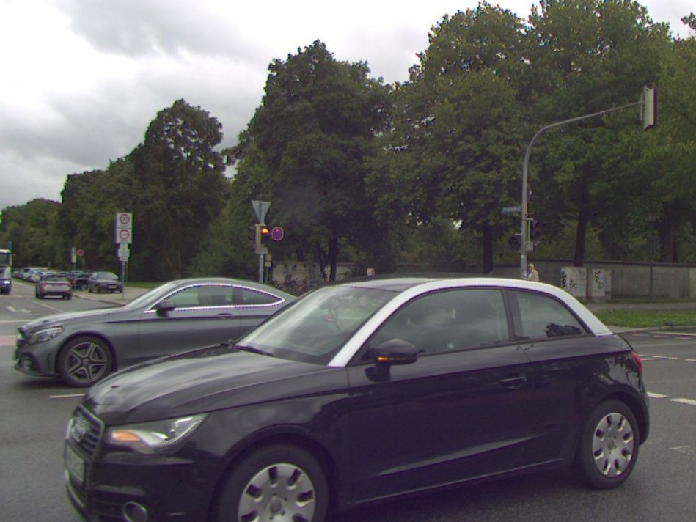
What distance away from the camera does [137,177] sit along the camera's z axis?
71.1 meters

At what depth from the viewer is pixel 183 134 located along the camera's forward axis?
241ft

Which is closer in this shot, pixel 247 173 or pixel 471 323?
pixel 471 323

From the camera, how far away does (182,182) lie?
70.7m

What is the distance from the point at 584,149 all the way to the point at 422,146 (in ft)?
25.7

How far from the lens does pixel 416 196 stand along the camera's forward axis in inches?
1332

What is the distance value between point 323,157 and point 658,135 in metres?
17.0

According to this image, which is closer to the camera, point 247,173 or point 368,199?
point 368,199

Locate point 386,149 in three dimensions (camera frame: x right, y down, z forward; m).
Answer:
(1.90, -5.09, 34.32)

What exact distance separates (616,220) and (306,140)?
29.1m

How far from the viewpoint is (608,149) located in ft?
96.2

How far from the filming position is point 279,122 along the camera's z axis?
3897 cm

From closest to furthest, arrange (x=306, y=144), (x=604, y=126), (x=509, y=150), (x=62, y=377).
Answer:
(x=62, y=377) → (x=604, y=126) → (x=509, y=150) → (x=306, y=144)

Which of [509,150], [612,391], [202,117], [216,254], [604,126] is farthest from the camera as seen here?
[202,117]

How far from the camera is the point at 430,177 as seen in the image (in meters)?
36.2

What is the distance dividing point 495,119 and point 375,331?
28580 millimetres

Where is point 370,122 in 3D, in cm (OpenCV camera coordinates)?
(141, -796, 4321)

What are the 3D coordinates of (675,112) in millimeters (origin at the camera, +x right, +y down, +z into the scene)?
(13903, -6073, 29920)

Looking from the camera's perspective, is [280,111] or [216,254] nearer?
[280,111]

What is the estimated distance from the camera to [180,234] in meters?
75.5

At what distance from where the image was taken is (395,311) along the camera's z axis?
414cm

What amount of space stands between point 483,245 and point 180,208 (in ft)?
133

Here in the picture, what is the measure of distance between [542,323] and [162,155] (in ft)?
236
